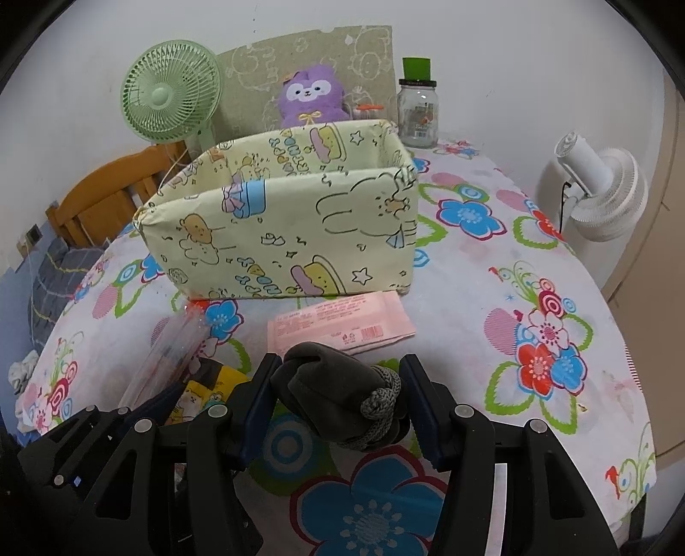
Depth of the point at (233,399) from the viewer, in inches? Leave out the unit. 3.3
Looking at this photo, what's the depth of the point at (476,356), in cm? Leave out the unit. 15.2
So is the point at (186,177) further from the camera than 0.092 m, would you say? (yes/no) yes
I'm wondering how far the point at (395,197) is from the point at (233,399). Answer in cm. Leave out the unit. 12.3
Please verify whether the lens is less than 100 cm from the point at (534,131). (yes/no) yes
